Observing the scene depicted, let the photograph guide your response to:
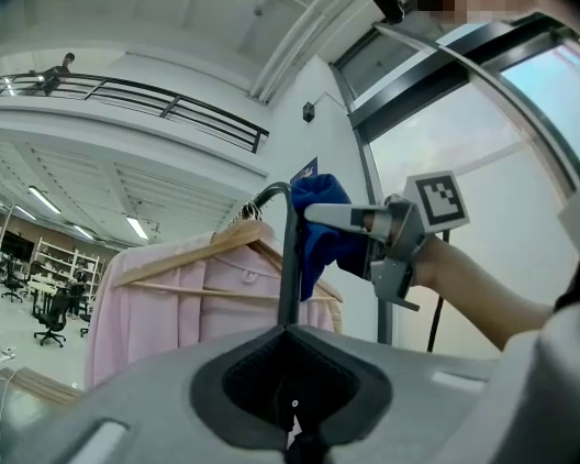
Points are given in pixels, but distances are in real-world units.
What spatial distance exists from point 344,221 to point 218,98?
3222 mm

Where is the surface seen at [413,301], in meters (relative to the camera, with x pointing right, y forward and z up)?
(0.588, 0.640, -0.318)

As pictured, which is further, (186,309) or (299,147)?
(299,147)

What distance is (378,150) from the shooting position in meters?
1.09

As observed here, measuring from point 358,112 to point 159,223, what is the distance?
3.48m

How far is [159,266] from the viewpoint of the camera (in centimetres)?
20.8

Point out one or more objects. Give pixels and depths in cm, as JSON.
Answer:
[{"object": "pole", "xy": [289, 260], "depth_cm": 18.8}, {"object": "cloth", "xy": [312, 232], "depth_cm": 20.0}]

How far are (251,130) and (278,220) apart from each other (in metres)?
1.87

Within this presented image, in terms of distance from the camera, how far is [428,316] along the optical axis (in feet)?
1.84

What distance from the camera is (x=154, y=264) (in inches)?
8.07

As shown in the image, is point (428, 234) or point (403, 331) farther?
point (403, 331)

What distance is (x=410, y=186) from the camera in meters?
0.15

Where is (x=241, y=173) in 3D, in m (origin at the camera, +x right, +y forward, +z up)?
(-0.520, 1.711, 0.638)

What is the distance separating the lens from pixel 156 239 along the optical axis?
2.96 m

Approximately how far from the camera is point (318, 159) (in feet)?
3.29

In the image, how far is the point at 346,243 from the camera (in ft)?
0.65

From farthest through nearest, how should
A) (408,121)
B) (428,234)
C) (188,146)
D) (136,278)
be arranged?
(188,146)
(408,121)
(136,278)
(428,234)

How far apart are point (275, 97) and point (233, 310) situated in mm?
3695
